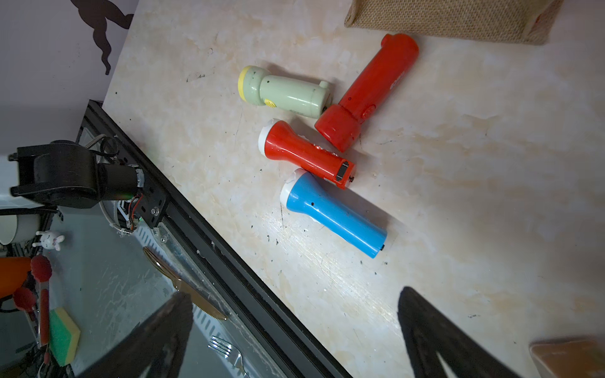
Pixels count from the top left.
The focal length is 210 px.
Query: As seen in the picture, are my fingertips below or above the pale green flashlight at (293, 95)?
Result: below
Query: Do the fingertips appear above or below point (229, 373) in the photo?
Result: above
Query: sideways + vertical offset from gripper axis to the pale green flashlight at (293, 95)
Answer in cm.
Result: left by 0.4 centimeters, up by 6.1 centimeters
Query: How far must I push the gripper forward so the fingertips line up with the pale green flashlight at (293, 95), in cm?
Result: 20.9 centimeters
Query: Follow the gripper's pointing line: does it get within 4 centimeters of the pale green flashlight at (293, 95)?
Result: nope
